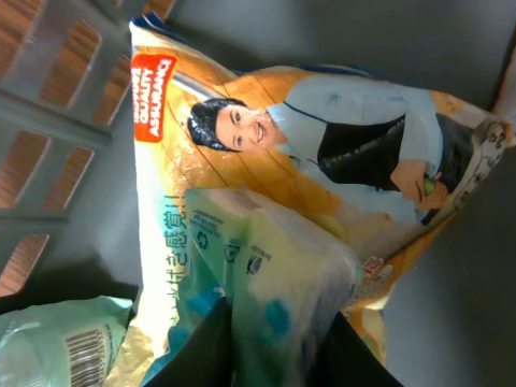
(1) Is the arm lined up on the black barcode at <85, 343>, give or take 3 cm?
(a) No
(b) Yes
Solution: (a) No
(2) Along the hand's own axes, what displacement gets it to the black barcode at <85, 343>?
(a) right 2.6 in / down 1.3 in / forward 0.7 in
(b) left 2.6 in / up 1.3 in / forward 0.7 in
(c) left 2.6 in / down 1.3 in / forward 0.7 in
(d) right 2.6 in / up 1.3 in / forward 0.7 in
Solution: (c) left 2.6 in / down 1.3 in / forward 0.7 in
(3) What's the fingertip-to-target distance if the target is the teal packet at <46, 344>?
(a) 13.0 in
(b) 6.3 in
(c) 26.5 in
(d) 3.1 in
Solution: (d) 3.1 in
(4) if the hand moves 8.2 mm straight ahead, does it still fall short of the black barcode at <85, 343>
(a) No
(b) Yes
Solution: (b) Yes
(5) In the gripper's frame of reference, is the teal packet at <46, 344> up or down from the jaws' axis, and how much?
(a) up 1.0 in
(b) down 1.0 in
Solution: (b) down 1.0 in
